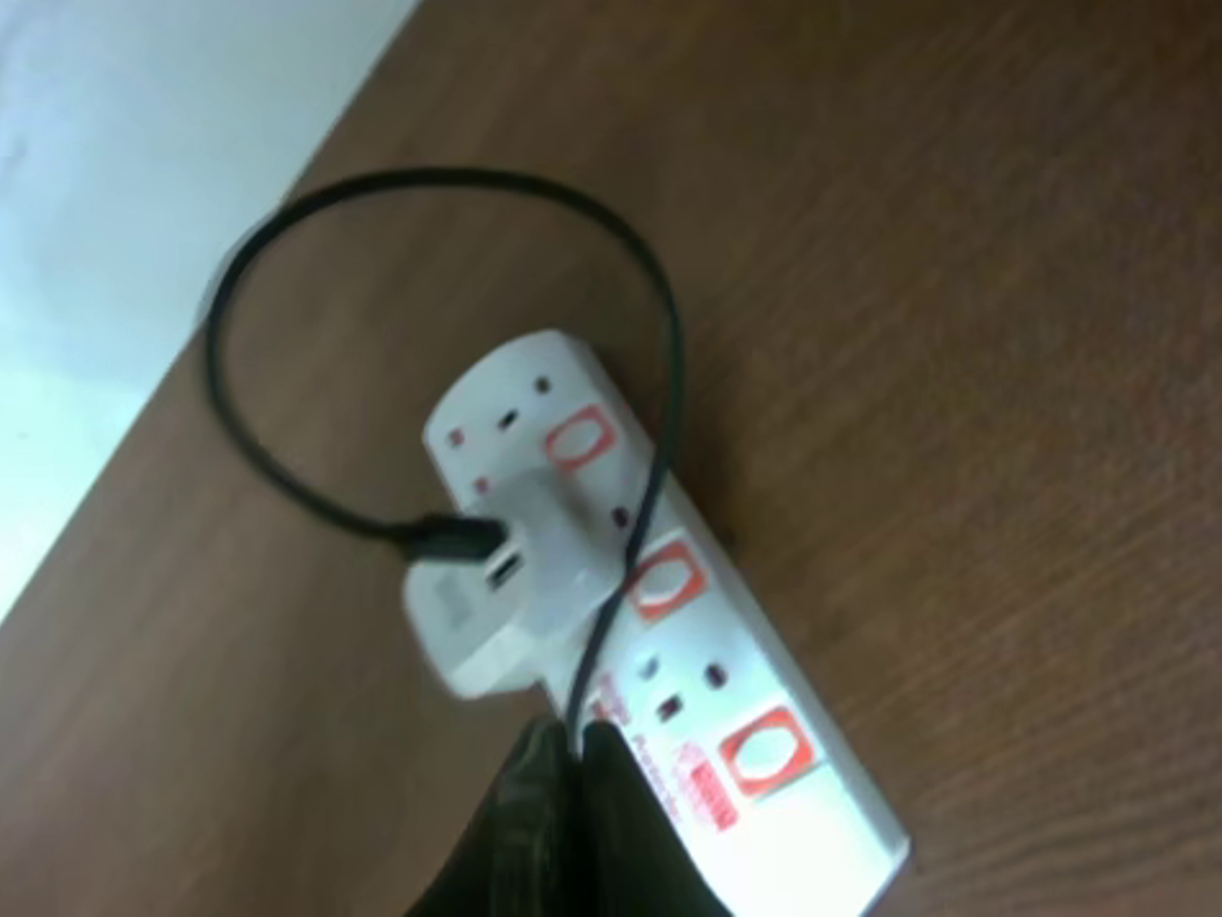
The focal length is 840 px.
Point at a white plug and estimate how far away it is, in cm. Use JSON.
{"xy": [494, 610], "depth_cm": 23.5}
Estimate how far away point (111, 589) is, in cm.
49.2
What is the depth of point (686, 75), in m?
0.294
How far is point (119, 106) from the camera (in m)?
0.361
